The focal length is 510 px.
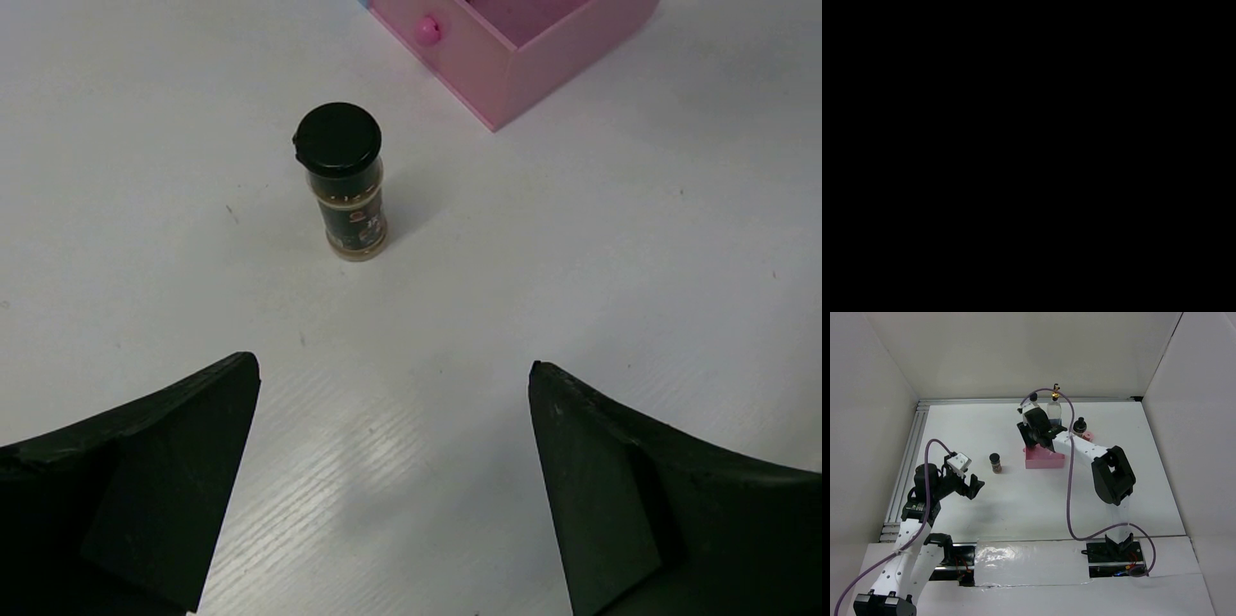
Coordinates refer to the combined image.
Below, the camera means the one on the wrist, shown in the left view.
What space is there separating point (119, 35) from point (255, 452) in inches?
13.12

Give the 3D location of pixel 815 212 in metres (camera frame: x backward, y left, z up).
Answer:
(-0.338, -0.273, 0.068)

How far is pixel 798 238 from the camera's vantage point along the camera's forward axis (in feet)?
1.088

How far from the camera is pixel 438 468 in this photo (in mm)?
286

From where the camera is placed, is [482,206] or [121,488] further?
[482,206]

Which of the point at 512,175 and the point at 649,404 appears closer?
the point at 649,404

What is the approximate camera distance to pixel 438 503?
0.281 m

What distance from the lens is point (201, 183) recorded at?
13.44 inches

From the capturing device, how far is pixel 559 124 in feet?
1.173

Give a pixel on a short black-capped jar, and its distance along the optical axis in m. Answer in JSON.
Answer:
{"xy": [343, 192], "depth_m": 0.248}

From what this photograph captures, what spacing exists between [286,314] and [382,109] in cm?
16.3

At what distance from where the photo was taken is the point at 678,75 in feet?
1.219

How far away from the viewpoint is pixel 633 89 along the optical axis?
36.8 centimetres

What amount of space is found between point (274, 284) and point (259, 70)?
171 millimetres

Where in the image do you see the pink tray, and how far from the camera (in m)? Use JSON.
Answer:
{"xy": [513, 53], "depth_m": 0.290}

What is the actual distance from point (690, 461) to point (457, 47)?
0.320 meters

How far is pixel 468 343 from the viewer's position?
30.9cm

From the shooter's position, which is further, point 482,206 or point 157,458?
point 482,206

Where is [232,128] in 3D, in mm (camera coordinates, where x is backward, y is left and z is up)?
(-355, 126, 130)
